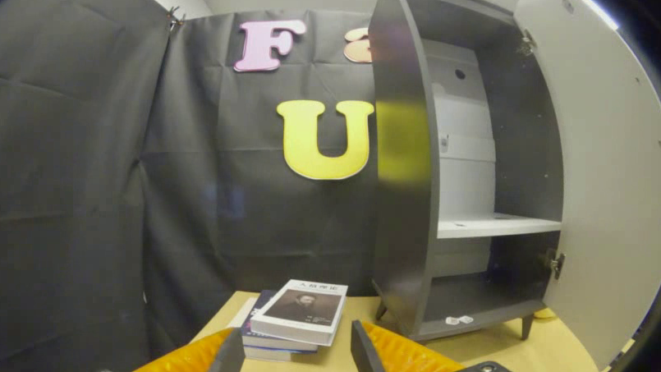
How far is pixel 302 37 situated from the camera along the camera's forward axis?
0.842 feet

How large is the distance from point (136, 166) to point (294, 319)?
0.209 m

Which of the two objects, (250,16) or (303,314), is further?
(250,16)

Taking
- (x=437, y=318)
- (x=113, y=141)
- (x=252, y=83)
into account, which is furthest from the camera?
(x=252, y=83)

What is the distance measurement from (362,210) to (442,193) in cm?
7.8

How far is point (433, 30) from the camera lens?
18.0 cm

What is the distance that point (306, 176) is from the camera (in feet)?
0.764

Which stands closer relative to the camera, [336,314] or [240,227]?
[336,314]

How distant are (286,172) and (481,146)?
0.569ft

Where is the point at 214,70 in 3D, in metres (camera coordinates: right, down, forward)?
(-0.118, -0.143, 0.236)

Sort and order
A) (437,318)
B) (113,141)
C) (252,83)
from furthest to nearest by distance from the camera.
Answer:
(252,83)
(113,141)
(437,318)

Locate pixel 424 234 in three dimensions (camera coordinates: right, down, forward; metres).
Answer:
(0.041, 0.023, 0.106)

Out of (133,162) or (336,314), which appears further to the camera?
(133,162)

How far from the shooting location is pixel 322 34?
26.0 cm

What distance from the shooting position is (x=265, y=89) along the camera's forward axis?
0.240 metres

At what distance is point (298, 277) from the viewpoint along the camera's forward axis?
0.760 feet

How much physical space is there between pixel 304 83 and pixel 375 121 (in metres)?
0.083

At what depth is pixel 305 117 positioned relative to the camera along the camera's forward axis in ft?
0.785

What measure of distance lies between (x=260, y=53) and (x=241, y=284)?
274 millimetres

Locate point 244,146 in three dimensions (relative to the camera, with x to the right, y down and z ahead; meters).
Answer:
(-0.079, -0.042, 0.231)

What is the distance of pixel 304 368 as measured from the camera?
0.116 metres

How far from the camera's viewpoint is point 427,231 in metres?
0.103

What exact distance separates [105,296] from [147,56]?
280 mm
